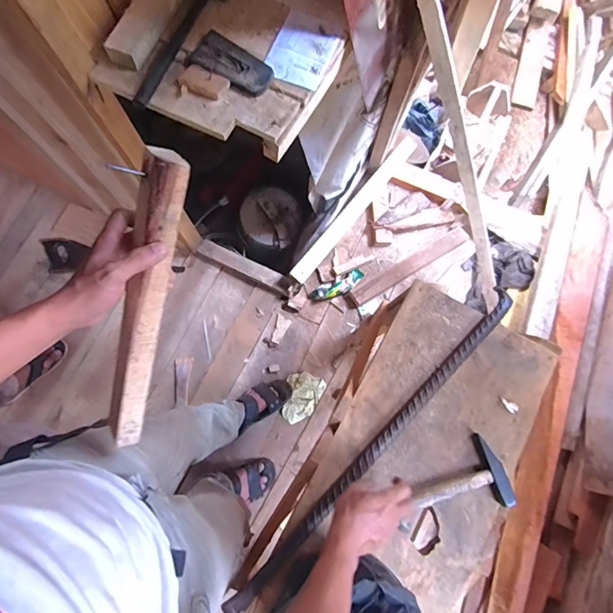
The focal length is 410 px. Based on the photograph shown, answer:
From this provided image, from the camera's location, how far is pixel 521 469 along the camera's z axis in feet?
3.935

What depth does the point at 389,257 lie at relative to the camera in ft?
4.833

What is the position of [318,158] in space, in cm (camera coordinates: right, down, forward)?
(3.4, -42.2, 116.3)

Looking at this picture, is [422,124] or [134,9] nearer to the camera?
[134,9]

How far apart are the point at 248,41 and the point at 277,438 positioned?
105.0 centimetres

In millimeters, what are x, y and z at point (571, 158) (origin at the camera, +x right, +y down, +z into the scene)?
(1376, -772, 2129)

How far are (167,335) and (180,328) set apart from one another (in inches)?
1.99

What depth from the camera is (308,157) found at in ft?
3.786

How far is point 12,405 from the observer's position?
128.6 centimetres

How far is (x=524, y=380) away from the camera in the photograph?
0.738 meters

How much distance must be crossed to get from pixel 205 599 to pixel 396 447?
0.361 meters

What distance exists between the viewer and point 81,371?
4.514 feet

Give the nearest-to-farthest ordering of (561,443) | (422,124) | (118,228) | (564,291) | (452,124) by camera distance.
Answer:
(118,228) < (452,124) < (561,443) < (564,291) < (422,124)

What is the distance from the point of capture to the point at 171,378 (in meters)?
1.302

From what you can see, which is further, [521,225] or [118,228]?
[521,225]

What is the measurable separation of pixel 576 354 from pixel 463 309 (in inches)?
28.21

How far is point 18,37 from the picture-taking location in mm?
643

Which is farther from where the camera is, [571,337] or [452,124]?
[571,337]

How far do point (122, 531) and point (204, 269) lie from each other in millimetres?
1177

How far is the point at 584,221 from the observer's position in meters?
1.374

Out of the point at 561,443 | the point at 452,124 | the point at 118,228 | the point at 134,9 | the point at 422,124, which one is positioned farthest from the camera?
the point at 422,124

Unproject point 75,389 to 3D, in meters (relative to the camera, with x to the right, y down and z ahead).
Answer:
(-0.770, 0.276, 1.366)

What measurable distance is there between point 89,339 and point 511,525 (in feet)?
4.697
